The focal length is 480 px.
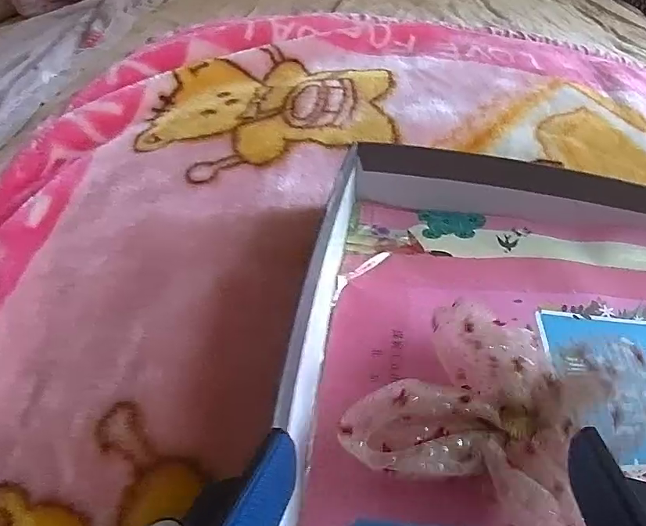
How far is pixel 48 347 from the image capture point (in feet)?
0.657

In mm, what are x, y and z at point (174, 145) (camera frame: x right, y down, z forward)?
(-109, -84, 331)

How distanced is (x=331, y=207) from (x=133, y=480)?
13.9 centimetres

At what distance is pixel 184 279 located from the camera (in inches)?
8.96

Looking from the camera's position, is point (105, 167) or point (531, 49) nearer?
point (105, 167)

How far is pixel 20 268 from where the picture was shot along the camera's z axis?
0.783 feet

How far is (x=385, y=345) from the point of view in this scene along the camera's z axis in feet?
0.646

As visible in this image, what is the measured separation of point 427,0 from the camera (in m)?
0.776

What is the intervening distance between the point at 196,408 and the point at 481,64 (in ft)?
1.442

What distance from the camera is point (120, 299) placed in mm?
220

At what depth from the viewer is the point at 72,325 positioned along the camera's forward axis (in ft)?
0.687

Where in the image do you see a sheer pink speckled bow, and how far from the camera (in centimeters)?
[470,423], 14.5 centimeters

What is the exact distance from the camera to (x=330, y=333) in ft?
0.665

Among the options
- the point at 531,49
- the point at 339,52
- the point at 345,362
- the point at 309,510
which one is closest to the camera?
the point at 309,510

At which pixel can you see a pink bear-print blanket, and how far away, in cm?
[79,329], 20.7 cm

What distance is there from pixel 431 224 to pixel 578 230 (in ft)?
0.287

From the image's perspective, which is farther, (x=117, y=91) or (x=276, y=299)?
(x=117, y=91)

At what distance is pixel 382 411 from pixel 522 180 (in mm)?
162

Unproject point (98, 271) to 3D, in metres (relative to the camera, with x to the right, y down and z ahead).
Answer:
(-0.119, 0.001, 0.236)

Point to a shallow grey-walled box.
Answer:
(306, 353)
